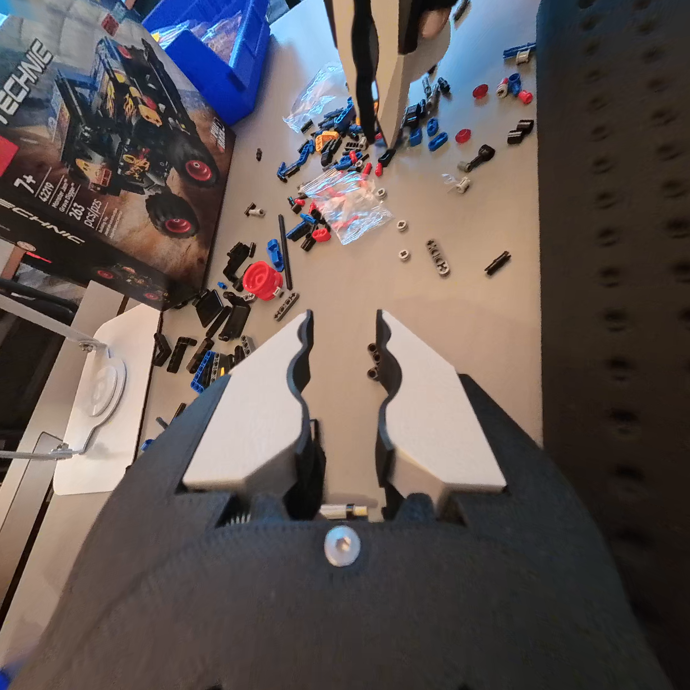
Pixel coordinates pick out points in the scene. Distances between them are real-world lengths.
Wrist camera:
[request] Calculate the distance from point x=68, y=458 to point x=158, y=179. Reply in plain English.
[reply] Point x=68, y=458 and point x=158, y=179 sit about 325 millimetres from each other.
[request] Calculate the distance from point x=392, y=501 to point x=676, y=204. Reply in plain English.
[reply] Point x=392, y=501 and point x=676, y=204 sit about 199 millimetres from each other.
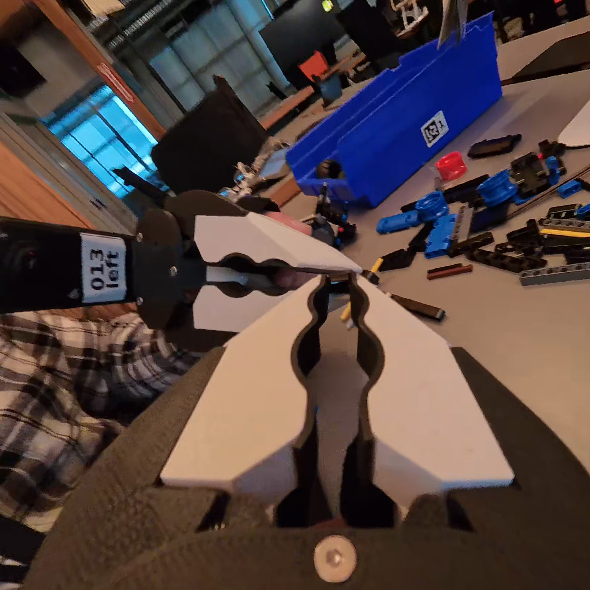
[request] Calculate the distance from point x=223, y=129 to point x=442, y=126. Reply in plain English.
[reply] Point x=223, y=129 and point x=442, y=126 sit about 856 millimetres from each other.
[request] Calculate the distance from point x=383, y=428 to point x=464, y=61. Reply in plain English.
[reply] Point x=383, y=428 and point x=464, y=61 sit about 558 millimetres from each other.
